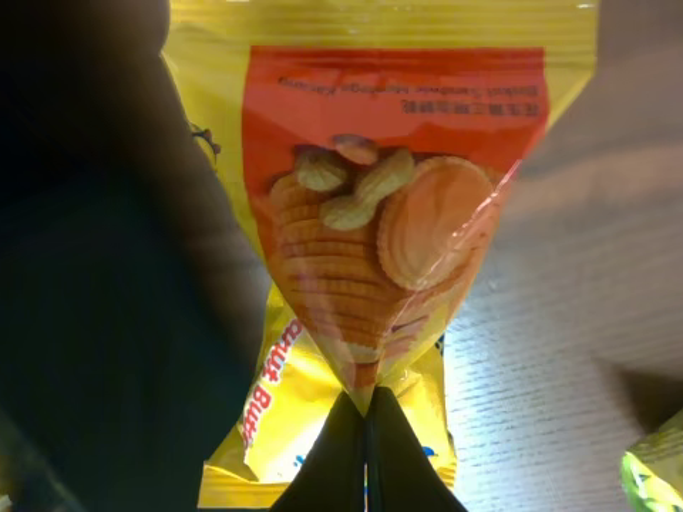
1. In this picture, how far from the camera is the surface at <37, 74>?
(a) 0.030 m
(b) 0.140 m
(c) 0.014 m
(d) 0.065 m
(b) 0.140 m
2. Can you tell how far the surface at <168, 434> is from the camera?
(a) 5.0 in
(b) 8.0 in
(a) 5.0 in
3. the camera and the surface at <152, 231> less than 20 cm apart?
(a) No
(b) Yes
(b) Yes
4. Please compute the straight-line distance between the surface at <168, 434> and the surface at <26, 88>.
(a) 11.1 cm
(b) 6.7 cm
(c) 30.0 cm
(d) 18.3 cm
(a) 11.1 cm
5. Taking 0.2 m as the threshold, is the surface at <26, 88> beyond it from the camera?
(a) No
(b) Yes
(a) No
